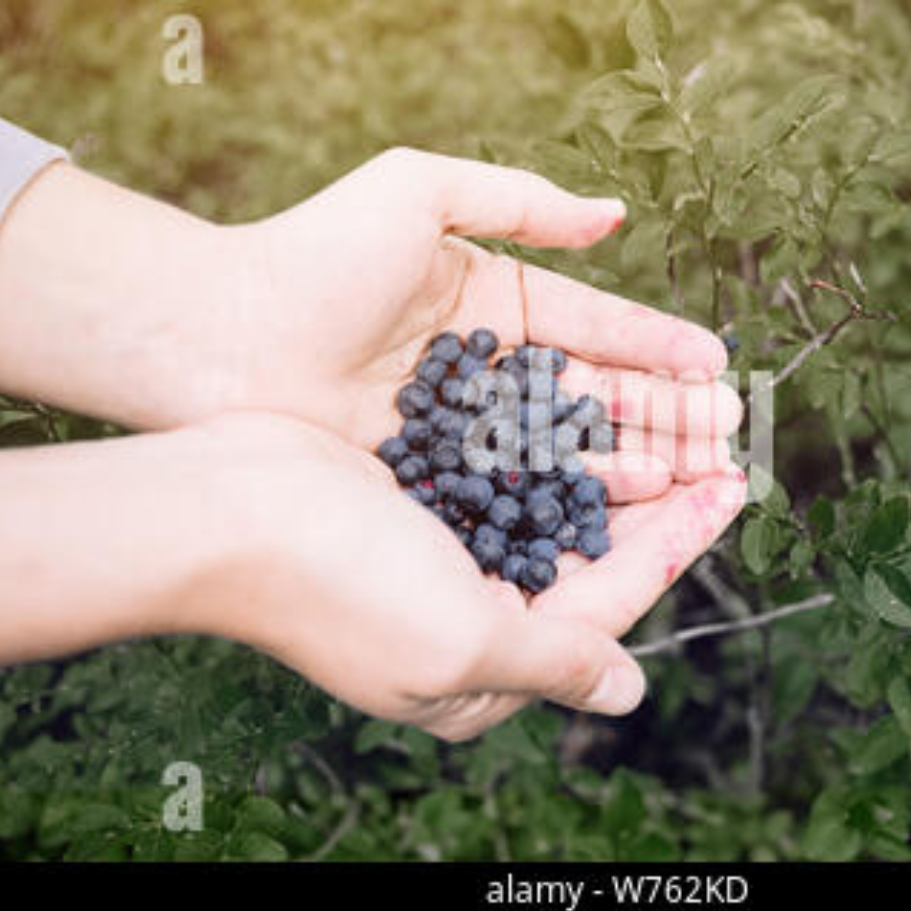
The thin twig at (728, 627) is how far from the spot at pixel (446, 409) (cm)? Format: JSON
Answer:
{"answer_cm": 12.2}
Using depth, how far is the spot at pixel (461, 179) from the bunch of berries at (504, 455) (cm)? Format: JSON
Answer:
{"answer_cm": 9.5}
Estimate the true distance between the spot at pixel (719, 377) and the spot at pixel (216, 383). Report lengths in cm. Format: JSON
Answer:
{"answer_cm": 16.5}
